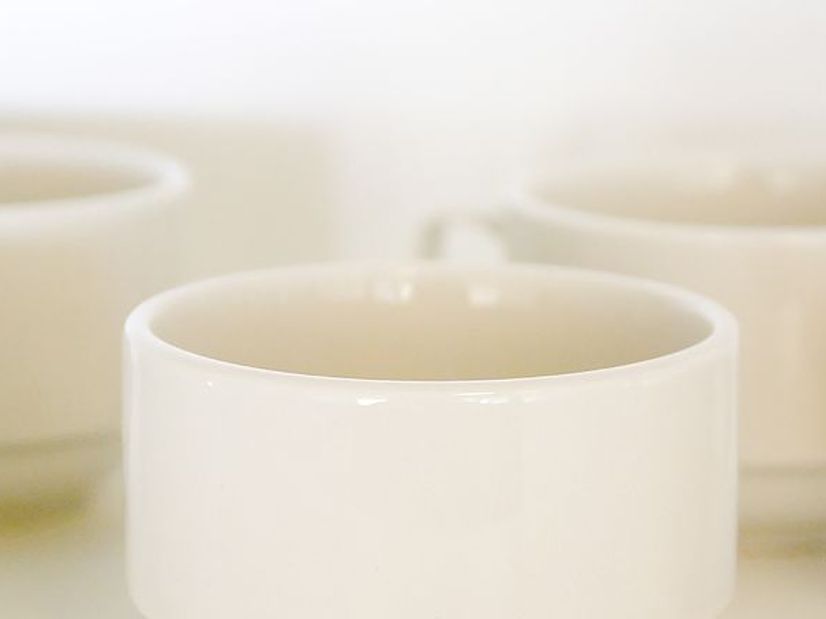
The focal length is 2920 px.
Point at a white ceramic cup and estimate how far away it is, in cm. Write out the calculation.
Location: (428, 500)
Edges: (128, 495), (732, 504)
Size in pixels = √((732 − 128)² + (504 − 495)²) = 604 px
True size ≈ 7.9 cm
Depth = focal length × true size ÷ size in pixels = 2920 × 7.9 ÷ 604 = 38.2 cm
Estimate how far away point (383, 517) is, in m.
0.37
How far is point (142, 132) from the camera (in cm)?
58.1
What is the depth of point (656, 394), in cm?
38.0
